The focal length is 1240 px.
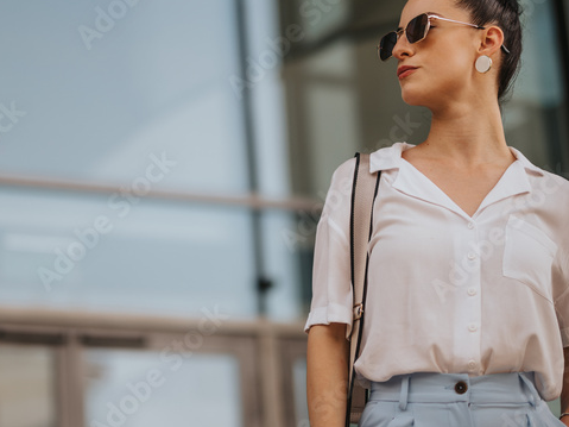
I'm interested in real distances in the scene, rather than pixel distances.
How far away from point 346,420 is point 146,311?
4.24m

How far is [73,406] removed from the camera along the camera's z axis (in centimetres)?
564

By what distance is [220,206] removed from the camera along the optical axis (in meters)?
6.22

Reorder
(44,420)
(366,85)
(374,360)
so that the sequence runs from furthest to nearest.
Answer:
1. (366,85)
2. (44,420)
3. (374,360)

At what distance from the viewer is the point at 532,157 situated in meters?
6.98

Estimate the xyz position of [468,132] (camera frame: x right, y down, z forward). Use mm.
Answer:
(278, -122, 1886)

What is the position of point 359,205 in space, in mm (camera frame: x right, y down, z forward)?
(108, -12, 1805)

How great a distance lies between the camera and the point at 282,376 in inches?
241

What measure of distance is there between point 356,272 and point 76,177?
14.1ft

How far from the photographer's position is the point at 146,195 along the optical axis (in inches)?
239

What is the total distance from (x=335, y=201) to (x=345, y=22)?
193 inches

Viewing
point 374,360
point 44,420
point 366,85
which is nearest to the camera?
point 374,360

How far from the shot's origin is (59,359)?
5.67m

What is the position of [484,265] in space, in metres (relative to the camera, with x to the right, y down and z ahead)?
(0.28, 0.07, 1.74)

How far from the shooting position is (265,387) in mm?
6047

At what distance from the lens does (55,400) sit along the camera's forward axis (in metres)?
5.63

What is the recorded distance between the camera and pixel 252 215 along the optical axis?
20.6 feet

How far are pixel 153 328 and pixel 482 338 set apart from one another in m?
4.27

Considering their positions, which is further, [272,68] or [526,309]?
[272,68]

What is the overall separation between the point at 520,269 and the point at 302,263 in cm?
454

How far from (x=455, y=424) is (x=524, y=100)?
556cm

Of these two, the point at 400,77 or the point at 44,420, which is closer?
the point at 400,77

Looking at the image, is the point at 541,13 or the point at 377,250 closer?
the point at 377,250
